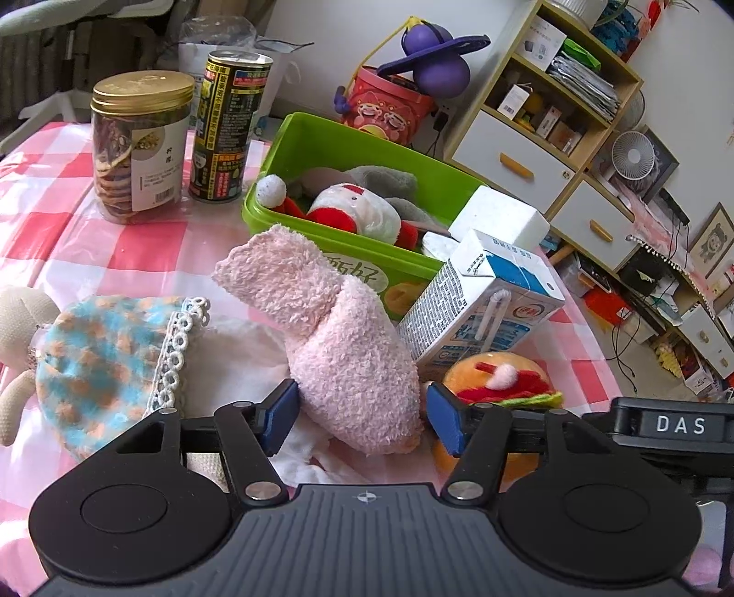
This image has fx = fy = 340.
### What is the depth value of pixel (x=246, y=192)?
0.299 metres.

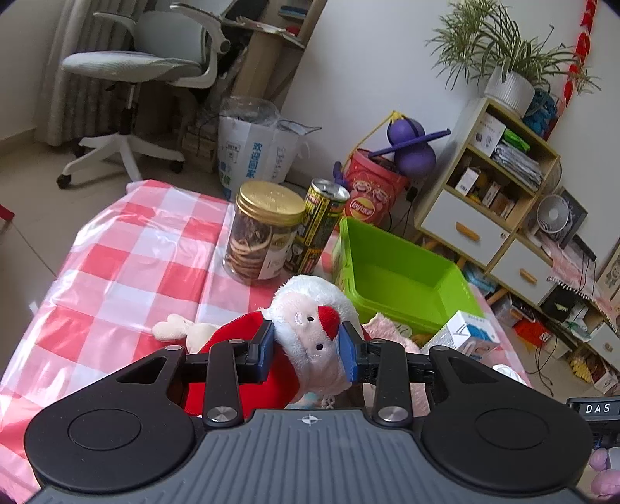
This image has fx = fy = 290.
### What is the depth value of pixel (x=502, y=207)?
1.058 metres.

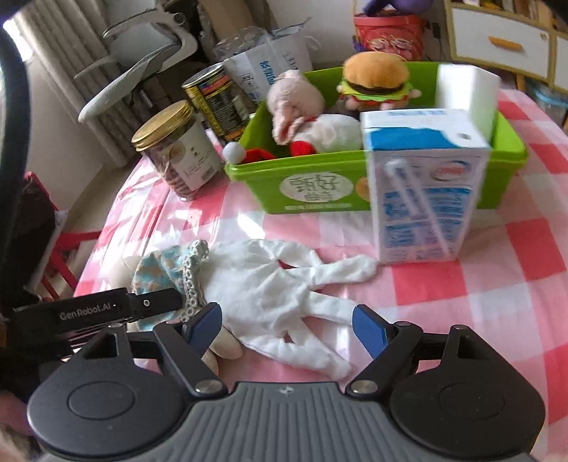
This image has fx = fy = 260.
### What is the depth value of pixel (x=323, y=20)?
0.863 metres.

